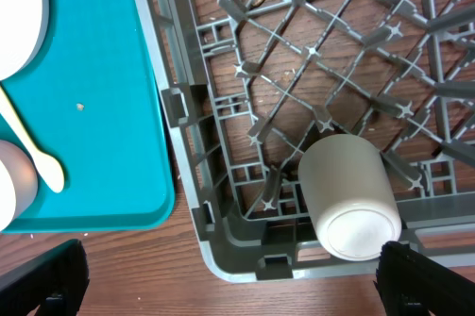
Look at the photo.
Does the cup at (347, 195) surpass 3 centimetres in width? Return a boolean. true
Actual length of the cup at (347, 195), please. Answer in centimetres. It measures roughly 10.1 centimetres.
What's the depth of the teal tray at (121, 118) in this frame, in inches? 13.7 inches, roughly.
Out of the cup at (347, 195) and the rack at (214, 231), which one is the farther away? I think the rack.
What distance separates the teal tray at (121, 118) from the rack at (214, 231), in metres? approx 0.176 metres
